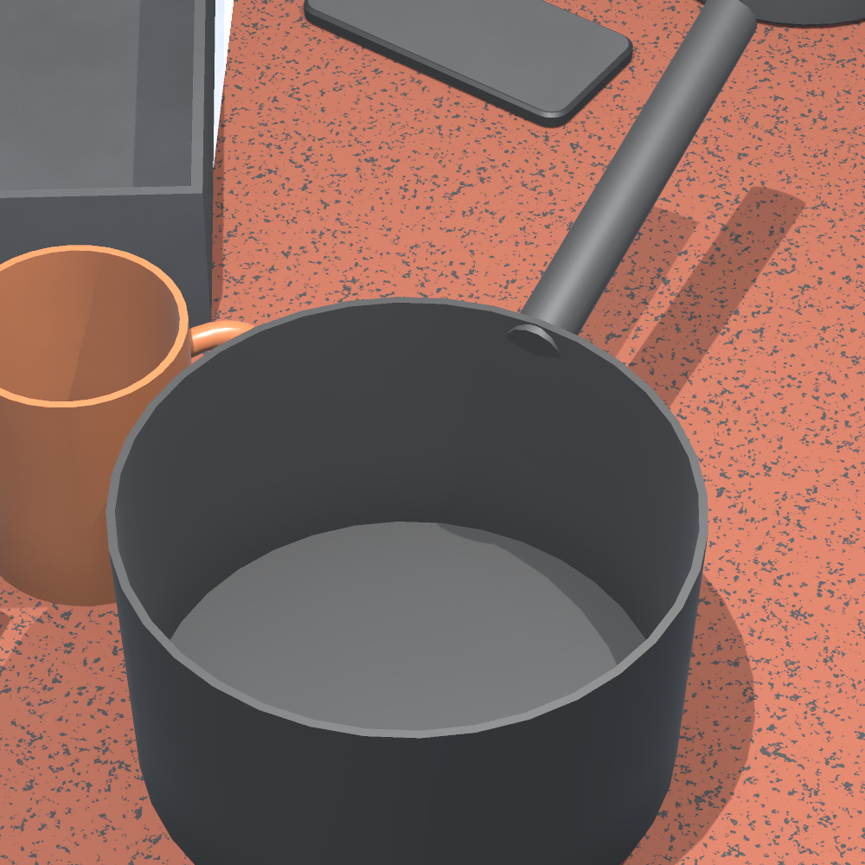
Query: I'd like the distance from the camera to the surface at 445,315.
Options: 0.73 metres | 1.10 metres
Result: 1.10 metres
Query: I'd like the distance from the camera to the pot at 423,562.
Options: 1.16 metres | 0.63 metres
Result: 1.16 metres
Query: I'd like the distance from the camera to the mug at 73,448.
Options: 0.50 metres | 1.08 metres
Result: 1.08 metres
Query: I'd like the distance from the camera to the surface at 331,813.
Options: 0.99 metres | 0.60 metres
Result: 0.99 metres
